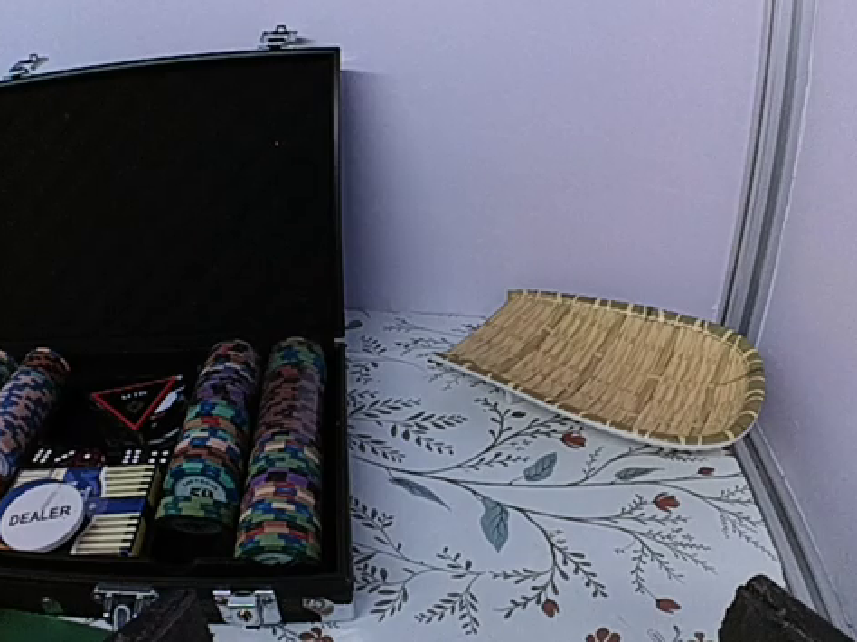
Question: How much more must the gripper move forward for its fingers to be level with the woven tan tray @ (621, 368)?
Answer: About 31.5 cm.

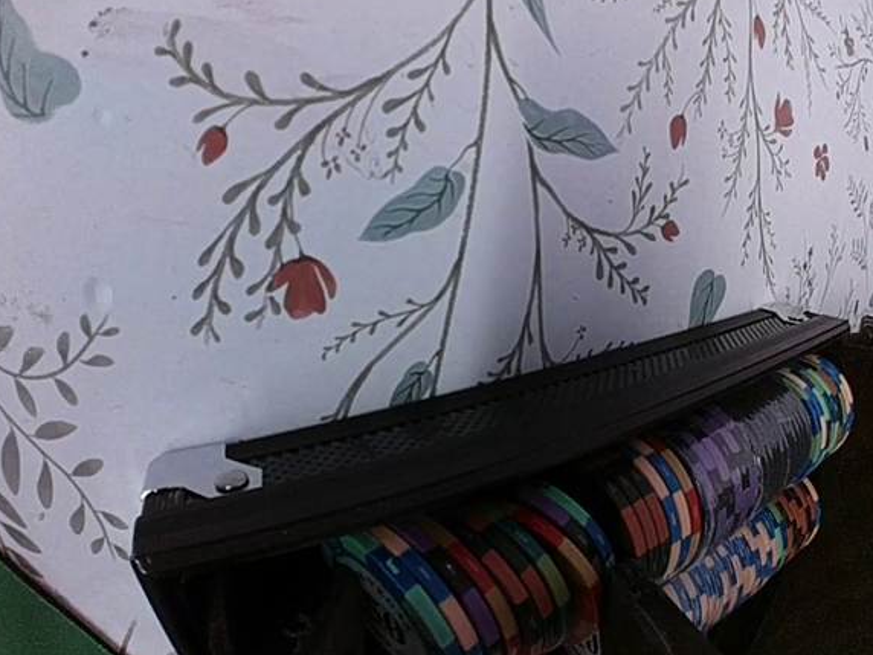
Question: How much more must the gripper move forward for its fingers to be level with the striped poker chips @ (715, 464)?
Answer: About 2.1 cm.

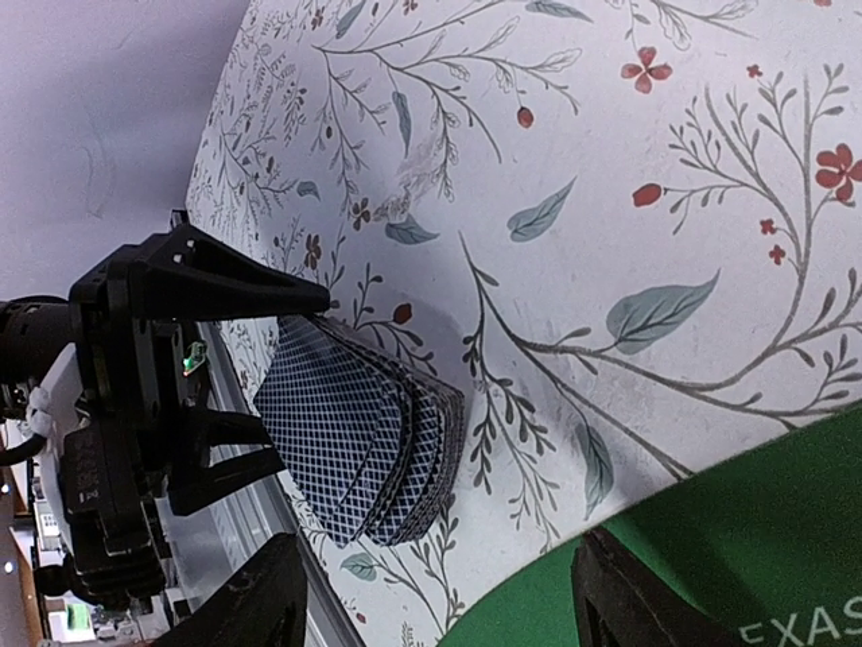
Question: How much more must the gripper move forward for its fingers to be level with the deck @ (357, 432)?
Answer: About 5.6 cm.

